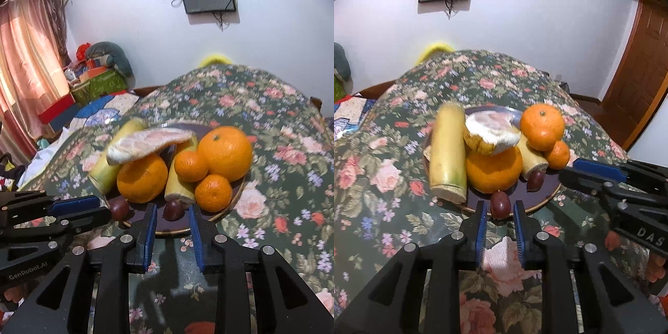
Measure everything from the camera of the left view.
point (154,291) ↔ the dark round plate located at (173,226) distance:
70 millimeters
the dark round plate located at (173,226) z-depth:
153 millimeters
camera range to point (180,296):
106 millimeters
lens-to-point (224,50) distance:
972 millimeters
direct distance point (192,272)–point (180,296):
27 millimeters
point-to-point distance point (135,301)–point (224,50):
1465 millimeters
